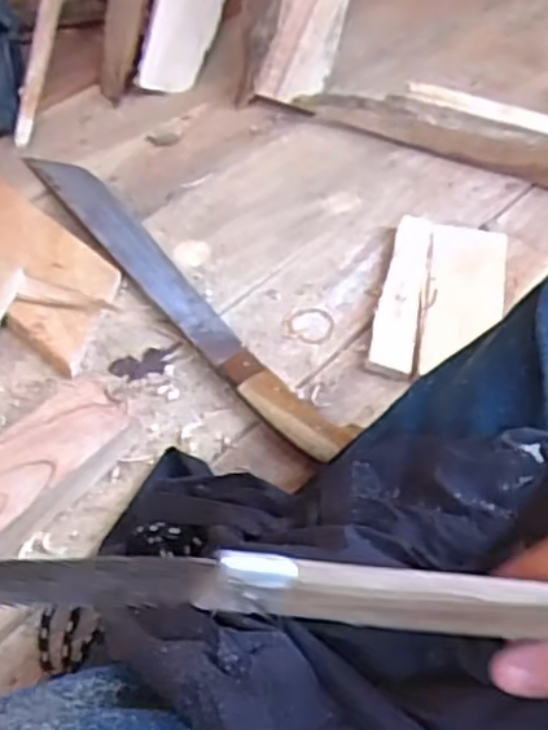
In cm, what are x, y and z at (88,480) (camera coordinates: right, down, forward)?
(-12.5, 7.8, 54.6)

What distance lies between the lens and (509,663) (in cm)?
26.0

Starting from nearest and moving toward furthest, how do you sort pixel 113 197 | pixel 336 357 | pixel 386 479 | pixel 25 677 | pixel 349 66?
pixel 386 479 → pixel 25 677 → pixel 336 357 → pixel 113 197 → pixel 349 66

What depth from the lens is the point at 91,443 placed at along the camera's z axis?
1.748ft

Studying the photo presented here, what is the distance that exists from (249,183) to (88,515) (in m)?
0.380

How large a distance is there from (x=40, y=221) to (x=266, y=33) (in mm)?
301

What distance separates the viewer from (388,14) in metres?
1.030

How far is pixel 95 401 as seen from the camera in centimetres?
55.9

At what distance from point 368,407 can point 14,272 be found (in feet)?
0.939

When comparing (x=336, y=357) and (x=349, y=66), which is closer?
(x=336, y=357)

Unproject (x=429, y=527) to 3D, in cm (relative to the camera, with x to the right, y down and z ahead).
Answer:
(6.8, 7.1, 36.2)

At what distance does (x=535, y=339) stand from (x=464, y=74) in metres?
0.625

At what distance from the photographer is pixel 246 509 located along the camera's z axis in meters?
0.428

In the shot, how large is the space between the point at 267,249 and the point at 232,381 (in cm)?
17.0

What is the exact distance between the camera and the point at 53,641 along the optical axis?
472 mm

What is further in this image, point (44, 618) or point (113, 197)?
point (113, 197)

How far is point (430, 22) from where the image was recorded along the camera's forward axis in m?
1.021

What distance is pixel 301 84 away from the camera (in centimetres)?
84.9

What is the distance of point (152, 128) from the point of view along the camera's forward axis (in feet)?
2.703

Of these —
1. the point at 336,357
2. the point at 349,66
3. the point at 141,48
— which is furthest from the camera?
the point at 349,66

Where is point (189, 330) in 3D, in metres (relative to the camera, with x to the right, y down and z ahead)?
(-0.065, -0.026, 0.639)

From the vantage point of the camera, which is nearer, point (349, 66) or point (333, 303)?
point (333, 303)

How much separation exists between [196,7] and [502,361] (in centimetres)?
58.3
